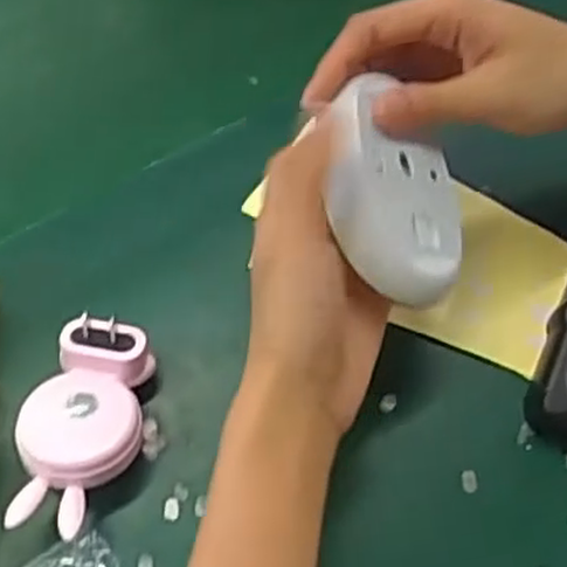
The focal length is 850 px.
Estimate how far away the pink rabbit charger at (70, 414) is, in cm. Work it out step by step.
Edge pixels: (109, 318), (64, 542)
Actual size ≈ 10.0 cm
Size in the image = sqrt((109 - 64)^2 + (542 - 318)^2) = 228 px
Depth = focal length * actual size / size in the image = 850 * 10.0 / 228 = 37.3 cm
